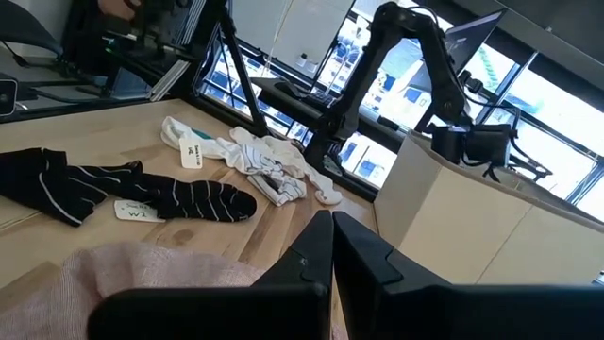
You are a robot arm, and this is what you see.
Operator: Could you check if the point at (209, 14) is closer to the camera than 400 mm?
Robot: No.
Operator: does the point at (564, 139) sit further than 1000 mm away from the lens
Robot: Yes.
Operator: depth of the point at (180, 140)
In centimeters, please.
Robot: About 49.3 cm.
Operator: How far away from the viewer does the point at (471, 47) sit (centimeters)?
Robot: Estimated at 114.6 cm.
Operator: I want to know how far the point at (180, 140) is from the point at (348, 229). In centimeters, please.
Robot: About 46.5 cm.
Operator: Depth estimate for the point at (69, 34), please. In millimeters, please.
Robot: The depth is 2386 mm.
